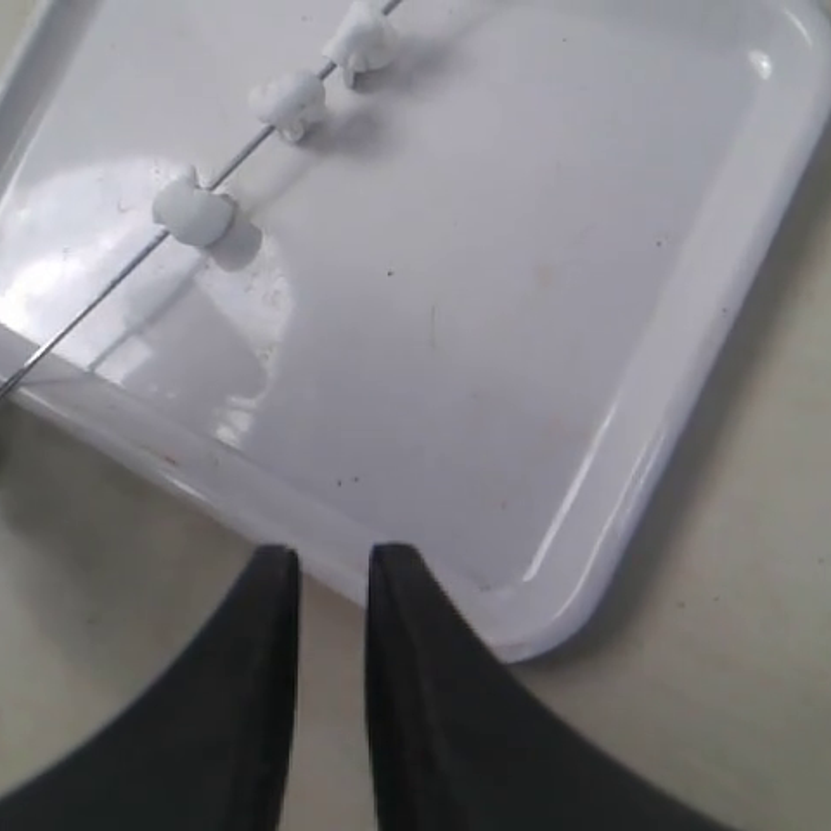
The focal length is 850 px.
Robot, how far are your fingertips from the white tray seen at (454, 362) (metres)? 0.130 metres in a straight line.
